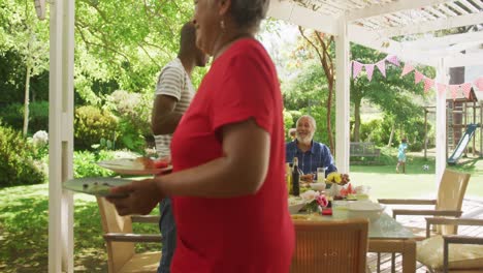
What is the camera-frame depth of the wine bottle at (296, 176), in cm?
304.5
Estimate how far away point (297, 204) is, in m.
2.52
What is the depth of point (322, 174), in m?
3.42
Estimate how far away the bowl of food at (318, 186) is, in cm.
322.9
